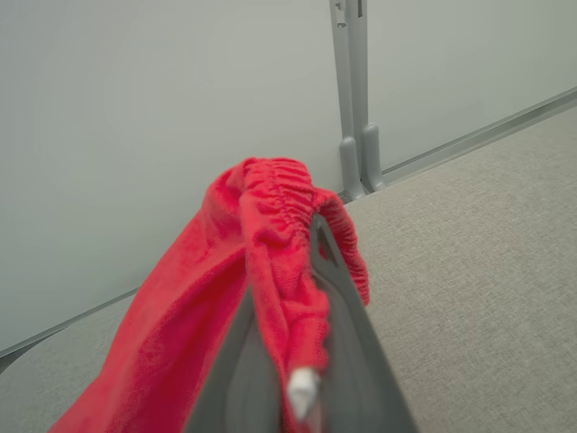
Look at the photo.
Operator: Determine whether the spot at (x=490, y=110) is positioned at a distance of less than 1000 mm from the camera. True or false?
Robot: True.
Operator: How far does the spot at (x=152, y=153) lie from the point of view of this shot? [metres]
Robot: 0.486 m.
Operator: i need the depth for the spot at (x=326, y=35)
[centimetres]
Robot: 46.8 cm.
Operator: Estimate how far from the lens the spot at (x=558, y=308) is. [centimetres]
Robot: 22.1 cm.
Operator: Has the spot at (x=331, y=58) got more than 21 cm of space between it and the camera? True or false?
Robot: True.
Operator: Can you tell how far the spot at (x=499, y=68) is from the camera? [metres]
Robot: 0.656 m.
